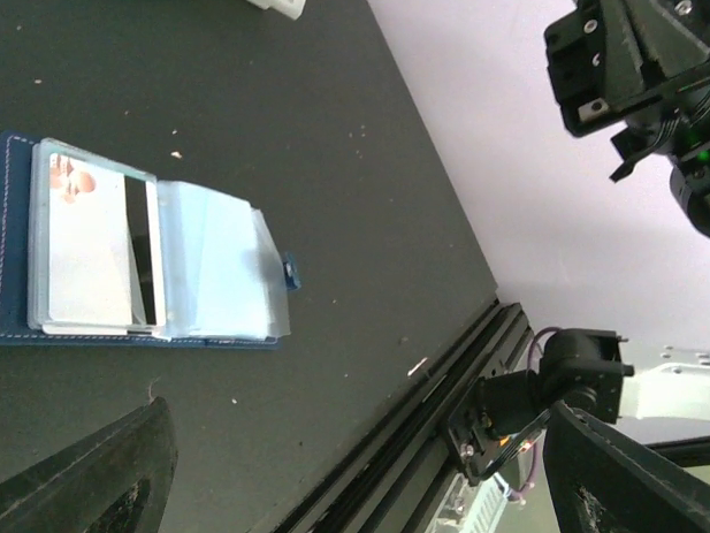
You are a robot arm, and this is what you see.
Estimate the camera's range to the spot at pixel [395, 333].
42.4 centimetres

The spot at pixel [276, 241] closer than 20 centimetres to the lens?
No

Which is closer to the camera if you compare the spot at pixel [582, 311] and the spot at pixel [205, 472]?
The spot at pixel [205, 472]

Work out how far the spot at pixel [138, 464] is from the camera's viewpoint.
8.0 centimetres

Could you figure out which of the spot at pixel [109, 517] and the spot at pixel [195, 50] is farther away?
The spot at pixel [195, 50]

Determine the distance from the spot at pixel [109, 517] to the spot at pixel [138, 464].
1.0 centimetres

